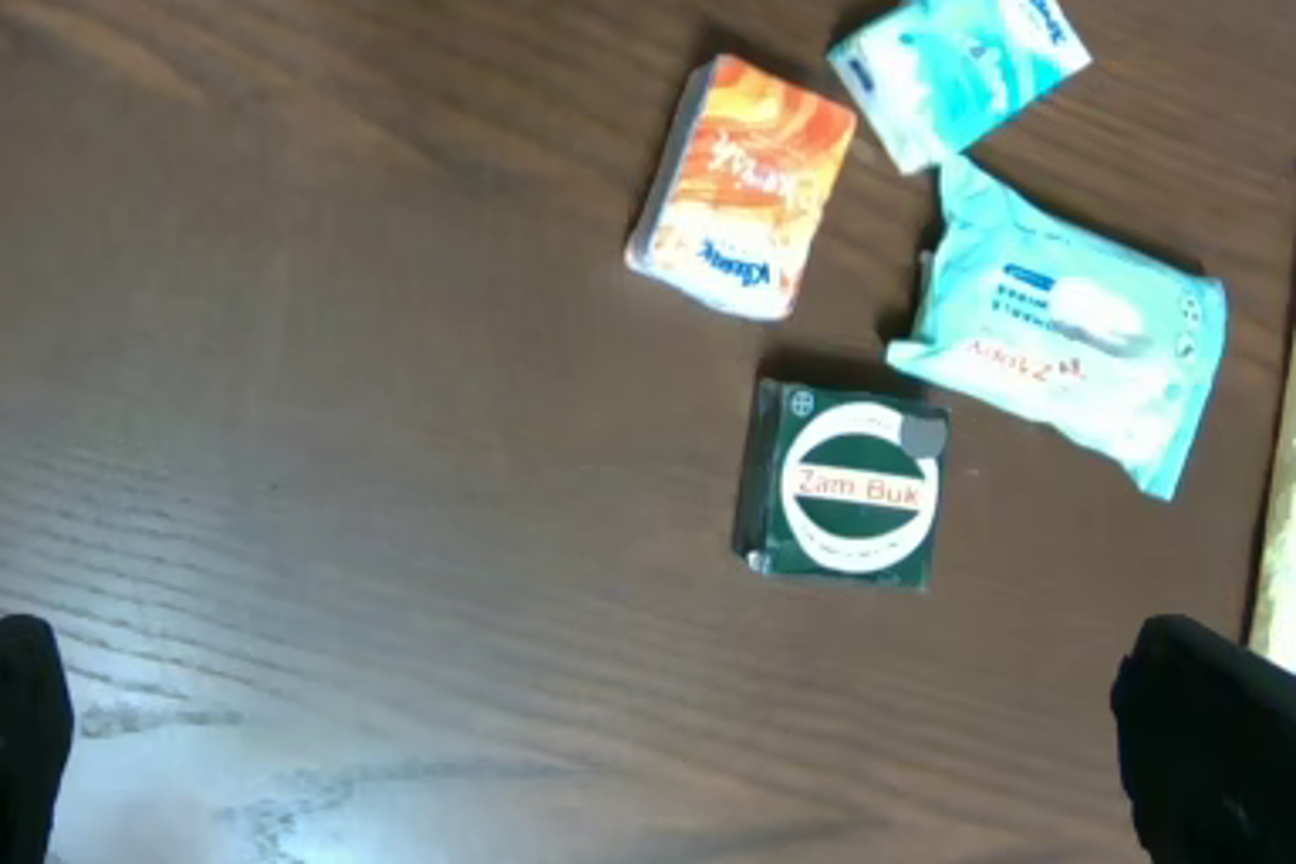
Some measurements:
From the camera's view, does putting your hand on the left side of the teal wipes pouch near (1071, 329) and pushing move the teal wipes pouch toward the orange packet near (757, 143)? no
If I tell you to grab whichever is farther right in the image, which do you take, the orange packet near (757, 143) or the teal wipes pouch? the teal wipes pouch
